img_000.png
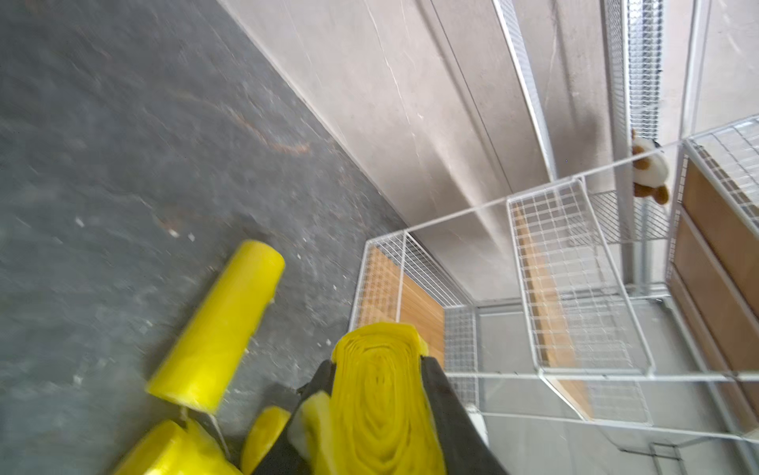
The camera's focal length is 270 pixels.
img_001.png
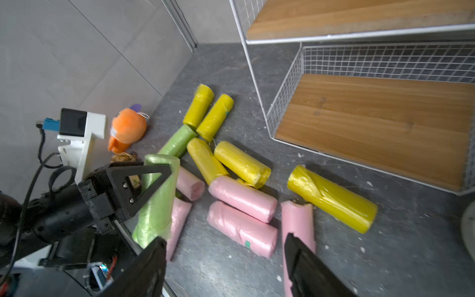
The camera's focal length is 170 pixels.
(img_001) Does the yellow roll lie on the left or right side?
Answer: right
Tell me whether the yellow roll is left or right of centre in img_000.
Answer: left
